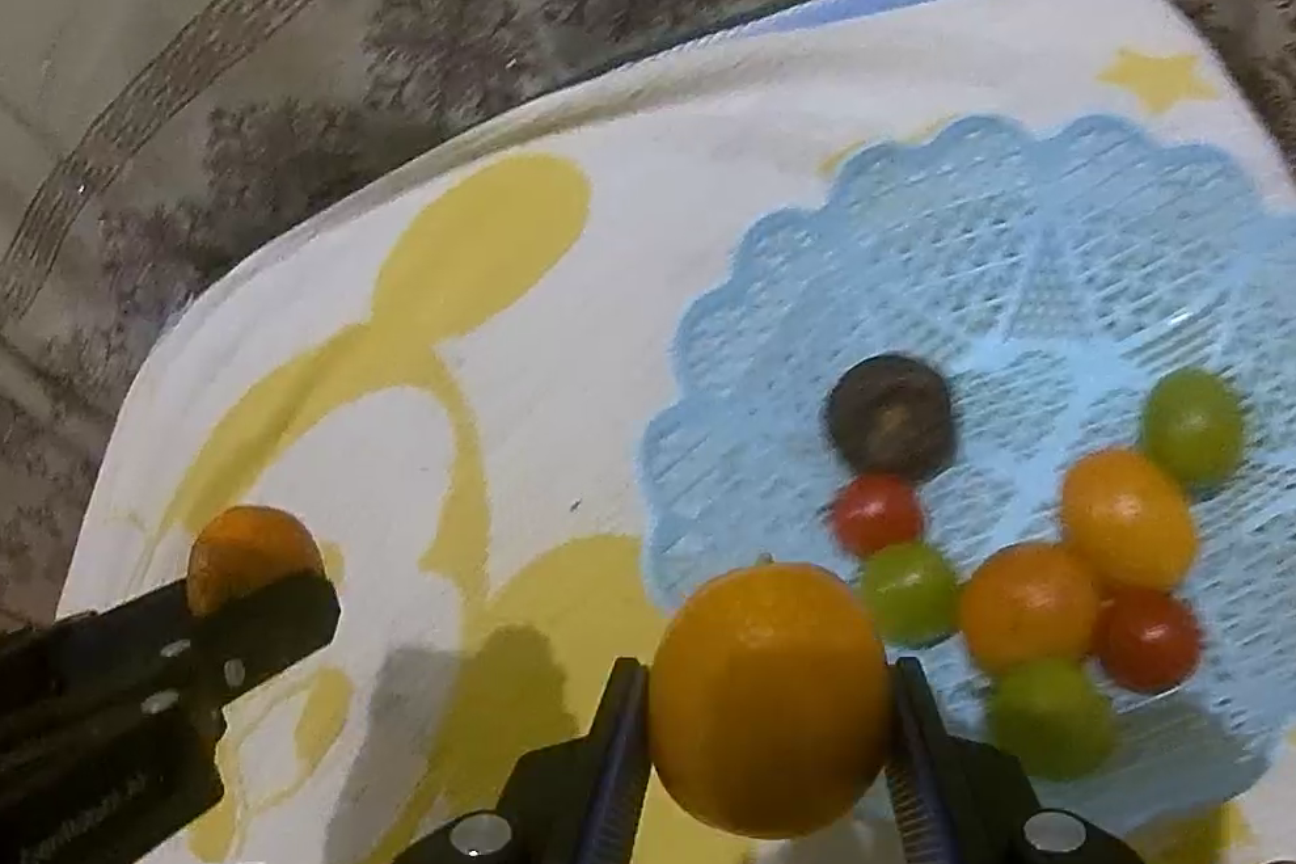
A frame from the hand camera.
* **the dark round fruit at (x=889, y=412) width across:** 3.9 centimeters
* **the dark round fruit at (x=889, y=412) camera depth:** 24.0 centimeters
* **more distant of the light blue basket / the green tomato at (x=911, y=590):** The light blue basket
